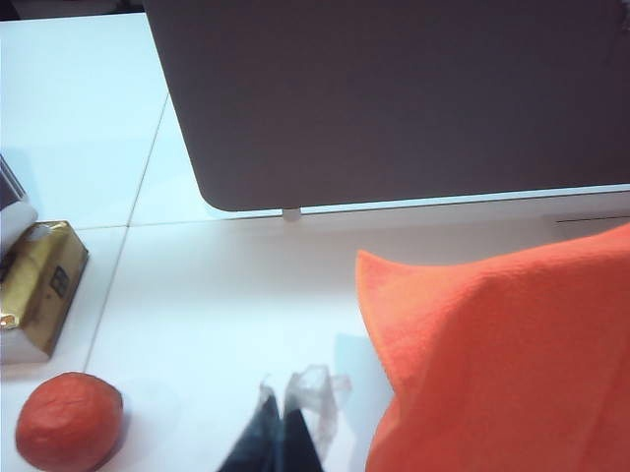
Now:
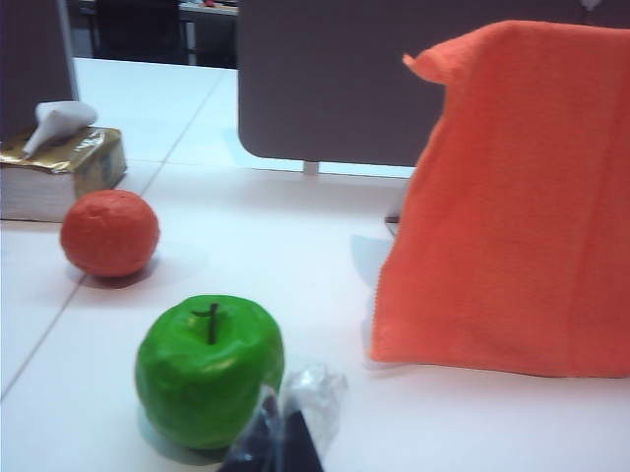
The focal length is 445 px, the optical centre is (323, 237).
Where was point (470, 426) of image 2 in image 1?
out of view
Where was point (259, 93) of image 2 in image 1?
[215, 154]
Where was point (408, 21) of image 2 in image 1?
[384, 55]
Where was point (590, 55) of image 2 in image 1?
[603, 294]
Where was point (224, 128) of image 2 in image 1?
hidden
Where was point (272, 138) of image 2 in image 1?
[240, 192]
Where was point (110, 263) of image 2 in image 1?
[74, 468]
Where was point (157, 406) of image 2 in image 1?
out of view
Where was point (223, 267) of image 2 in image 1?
[197, 418]
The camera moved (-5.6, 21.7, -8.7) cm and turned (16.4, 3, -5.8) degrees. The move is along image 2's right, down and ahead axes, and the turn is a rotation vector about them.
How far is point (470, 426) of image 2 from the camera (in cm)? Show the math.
In image 1: out of view, so can't triangulate
Estimated depth ~ 27.9 cm
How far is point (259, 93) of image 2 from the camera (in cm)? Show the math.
In image 1: (215, 154)
Lens distortion: small
With the camera's turn undone = (215, 154) rotated by (-16.4, -3, 5.8) degrees = (194, 270)
Shift in y = 270 - 93 = 177 px
Pixels from centre = 270 - 237 = 33 px
Depth = (focal length * move down - pixels from centre * move ahead) / shift = (445 * 21.7 - 33 * (-8.7)) / 177 = (9656.5 - (-287.1)) / 177 = 9943.6 / 177 = 56.2 cm
